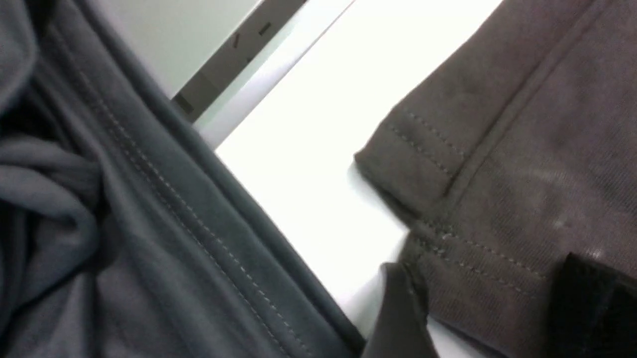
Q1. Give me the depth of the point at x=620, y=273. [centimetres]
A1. Approximately 11.2 cm.

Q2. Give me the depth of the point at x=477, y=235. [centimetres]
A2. Approximately 12.1 cm.

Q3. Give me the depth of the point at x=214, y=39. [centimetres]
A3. Approximately 14.3 cm.

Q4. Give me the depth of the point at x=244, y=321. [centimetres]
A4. Approximately 13.2 cm.

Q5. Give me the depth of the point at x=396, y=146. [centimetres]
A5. Approximately 13.0 cm.

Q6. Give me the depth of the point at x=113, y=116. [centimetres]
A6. Approximately 13.7 cm.

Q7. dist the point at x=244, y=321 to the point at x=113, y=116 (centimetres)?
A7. Best guess: 7.4 cm.

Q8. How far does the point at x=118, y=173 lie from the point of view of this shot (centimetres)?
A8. Roughly 13.2 cm from the viewpoint.

